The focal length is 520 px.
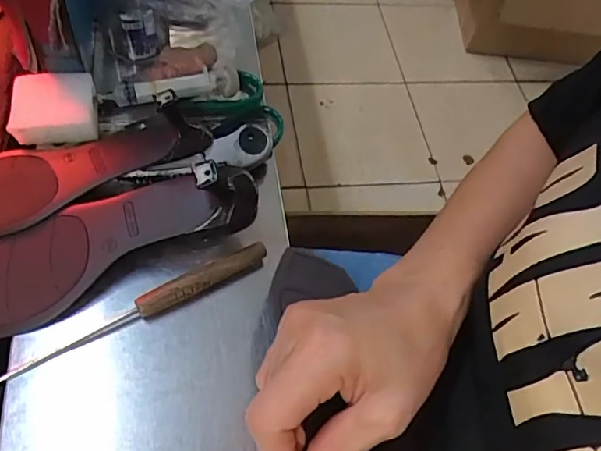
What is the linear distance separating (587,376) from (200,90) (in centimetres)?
36.1

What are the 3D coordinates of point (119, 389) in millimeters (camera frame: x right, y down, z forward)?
(-116, 105, 326)

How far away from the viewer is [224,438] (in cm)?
32.0

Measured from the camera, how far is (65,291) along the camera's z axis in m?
0.353

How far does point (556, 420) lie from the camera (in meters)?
0.203

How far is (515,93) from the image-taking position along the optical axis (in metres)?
1.805

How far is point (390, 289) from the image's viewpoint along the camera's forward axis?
0.284 meters

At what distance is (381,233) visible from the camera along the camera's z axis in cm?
117.3

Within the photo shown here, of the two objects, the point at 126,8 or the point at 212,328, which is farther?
the point at 126,8

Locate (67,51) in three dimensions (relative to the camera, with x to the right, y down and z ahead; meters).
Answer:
(-0.186, -0.139, 0.403)

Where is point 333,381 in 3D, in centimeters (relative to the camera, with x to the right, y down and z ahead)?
(1.4, 6.9, 23.1)

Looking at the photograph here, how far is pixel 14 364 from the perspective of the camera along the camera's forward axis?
329 millimetres

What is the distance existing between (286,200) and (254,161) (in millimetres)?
983

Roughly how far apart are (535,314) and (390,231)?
95.5 centimetres

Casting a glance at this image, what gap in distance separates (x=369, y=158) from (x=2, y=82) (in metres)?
1.168

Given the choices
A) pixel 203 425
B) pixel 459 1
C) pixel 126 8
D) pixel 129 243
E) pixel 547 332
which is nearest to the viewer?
pixel 547 332

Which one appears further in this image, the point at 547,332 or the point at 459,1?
the point at 459,1

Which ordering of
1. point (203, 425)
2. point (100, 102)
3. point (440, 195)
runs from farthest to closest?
point (440, 195) → point (100, 102) → point (203, 425)

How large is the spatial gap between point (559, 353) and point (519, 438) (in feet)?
0.126

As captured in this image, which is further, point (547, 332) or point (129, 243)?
point (129, 243)

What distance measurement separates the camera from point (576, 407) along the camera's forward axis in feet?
0.658

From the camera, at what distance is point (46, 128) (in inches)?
15.79

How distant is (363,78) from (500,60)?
49.5 centimetres
